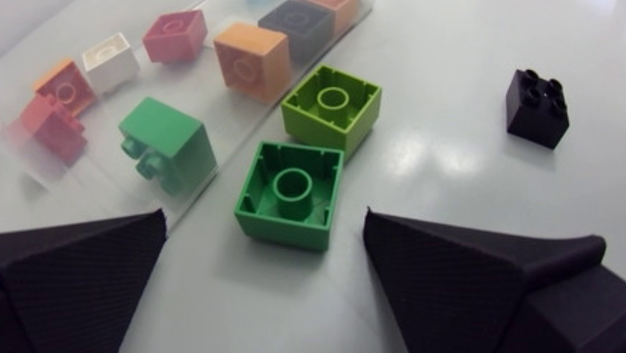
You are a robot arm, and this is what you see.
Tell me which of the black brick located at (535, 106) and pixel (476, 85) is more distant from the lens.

pixel (476, 85)

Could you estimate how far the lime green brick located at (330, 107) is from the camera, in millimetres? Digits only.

129

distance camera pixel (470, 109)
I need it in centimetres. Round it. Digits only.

15

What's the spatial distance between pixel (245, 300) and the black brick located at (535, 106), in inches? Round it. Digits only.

6

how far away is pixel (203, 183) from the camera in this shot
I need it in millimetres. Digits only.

130

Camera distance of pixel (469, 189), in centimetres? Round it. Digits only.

13

